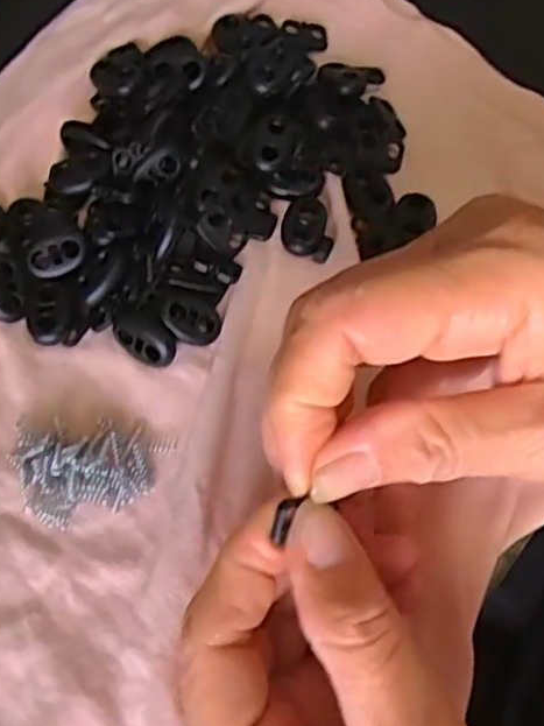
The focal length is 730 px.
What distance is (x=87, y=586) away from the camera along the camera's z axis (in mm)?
213

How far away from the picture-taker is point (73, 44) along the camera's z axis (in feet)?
0.89

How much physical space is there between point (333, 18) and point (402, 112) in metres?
0.05

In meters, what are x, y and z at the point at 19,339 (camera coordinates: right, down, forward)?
(-0.083, -0.008, 0.241)

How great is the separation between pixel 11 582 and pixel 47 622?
0.67 inches

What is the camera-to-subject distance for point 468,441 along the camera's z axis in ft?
0.55

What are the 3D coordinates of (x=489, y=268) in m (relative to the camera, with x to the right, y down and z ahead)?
(0.045, -0.019, 0.154)

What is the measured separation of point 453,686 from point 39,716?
0.12 m

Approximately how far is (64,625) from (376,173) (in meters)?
0.18

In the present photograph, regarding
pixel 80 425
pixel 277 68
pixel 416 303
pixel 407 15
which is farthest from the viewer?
pixel 407 15

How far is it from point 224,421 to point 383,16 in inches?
6.81

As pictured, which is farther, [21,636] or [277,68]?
[277,68]

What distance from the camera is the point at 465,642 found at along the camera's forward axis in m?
0.20

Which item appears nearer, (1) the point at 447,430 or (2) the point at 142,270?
(1) the point at 447,430

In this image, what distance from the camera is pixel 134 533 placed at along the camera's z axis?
0.22 metres

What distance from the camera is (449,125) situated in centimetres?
27.6

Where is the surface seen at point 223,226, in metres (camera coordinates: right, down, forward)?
(-0.016, -0.046, 0.249)

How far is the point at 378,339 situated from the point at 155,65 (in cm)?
15.7

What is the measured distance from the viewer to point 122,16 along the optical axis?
27.9cm

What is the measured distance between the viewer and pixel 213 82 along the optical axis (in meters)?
0.27

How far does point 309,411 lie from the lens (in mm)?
165

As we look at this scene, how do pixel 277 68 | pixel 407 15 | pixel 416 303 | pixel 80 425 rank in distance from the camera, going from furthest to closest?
pixel 407 15
pixel 277 68
pixel 80 425
pixel 416 303

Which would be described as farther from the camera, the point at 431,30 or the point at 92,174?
the point at 431,30
